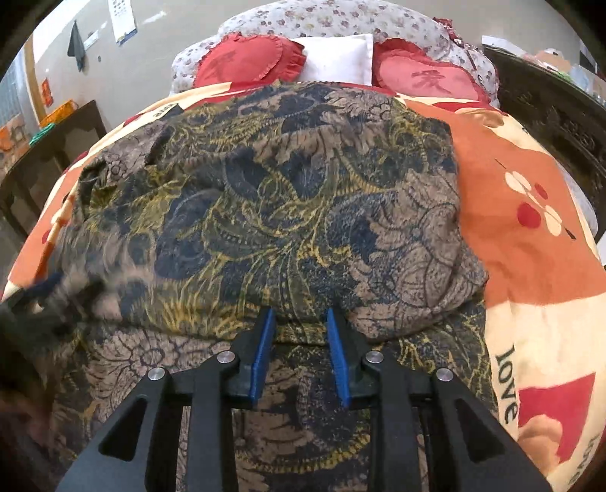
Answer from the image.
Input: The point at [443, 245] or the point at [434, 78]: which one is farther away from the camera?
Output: the point at [434, 78]
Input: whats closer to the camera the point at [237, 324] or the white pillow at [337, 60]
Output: the point at [237, 324]
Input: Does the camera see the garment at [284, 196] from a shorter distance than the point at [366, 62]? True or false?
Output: true
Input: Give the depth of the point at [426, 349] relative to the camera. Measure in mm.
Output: 94 millimeters
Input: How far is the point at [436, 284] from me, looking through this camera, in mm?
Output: 104 millimeters
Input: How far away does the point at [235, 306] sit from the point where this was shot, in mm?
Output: 117 millimeters
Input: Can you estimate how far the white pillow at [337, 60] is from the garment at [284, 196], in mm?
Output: 647 millimeters
